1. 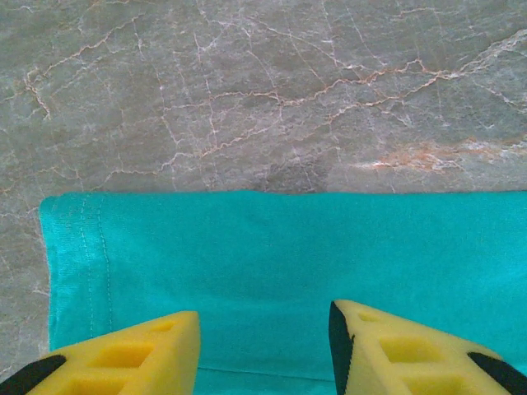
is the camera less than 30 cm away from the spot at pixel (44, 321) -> yes
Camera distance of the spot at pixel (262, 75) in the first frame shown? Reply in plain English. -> Its depth is about 13 cm.
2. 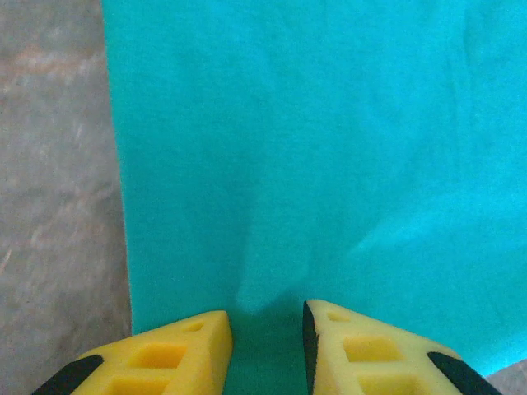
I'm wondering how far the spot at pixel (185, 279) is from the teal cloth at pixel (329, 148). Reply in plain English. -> I get 6 cm.
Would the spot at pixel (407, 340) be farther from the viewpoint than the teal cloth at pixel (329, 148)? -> no
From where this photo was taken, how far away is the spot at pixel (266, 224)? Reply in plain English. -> About 10 cm.
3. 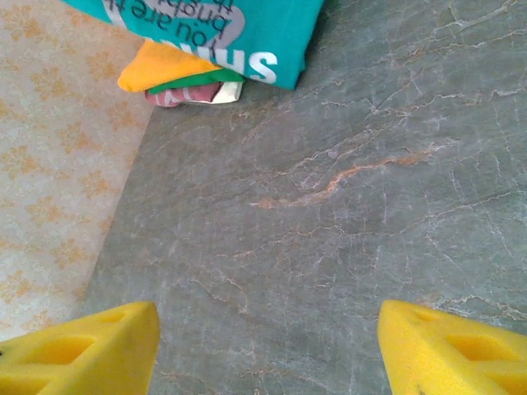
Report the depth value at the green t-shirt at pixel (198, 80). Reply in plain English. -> The green t-shirt at pixel (198, 80) sits about 42 cm away.
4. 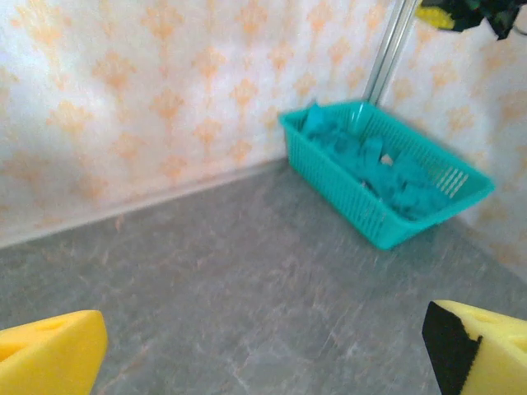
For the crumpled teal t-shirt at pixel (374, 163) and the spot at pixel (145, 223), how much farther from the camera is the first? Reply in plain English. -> by 16 cm
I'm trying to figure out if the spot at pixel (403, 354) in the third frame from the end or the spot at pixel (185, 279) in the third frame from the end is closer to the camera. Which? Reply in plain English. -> Closer: the spot at pixel (403, 354) in the third frame from the end
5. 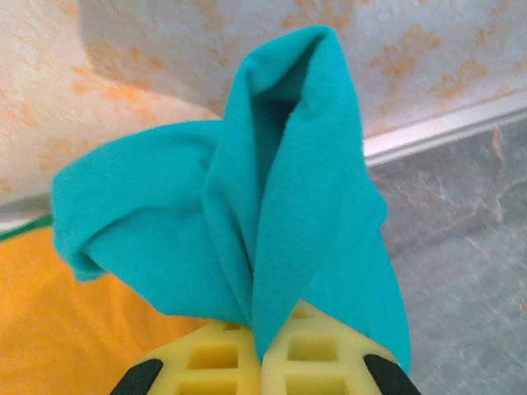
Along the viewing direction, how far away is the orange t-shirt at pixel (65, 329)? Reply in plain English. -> That's 25 cm.
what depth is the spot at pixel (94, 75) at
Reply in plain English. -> Maybe 21 cm.
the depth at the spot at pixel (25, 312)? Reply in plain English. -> It's 26 cm away.
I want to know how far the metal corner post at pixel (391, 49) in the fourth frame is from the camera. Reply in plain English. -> About 69 cm.
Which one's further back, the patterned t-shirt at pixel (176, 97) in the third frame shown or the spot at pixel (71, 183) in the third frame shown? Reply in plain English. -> The spot at pixel (71, 183) in the third frame shown is deeper.
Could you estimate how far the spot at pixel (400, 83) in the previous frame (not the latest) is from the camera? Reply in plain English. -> Its depth is about 71 cm.
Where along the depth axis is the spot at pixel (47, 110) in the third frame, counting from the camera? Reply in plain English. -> Approximately 55 cm.
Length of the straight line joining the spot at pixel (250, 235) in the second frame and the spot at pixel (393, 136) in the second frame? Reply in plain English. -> Close to 6 cm.
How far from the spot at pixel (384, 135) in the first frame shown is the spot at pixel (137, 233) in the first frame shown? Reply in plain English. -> Close to 10 cm.
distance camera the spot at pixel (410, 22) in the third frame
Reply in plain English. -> Depth: 26 cm.
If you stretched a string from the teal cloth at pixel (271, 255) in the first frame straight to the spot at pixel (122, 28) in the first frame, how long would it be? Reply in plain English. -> It comes to 11 cm.
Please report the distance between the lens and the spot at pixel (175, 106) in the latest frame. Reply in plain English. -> Approximately 25 cm.
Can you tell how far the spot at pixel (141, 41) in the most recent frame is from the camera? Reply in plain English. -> Roughly 19 cm.
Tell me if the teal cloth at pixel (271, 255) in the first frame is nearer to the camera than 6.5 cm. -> no
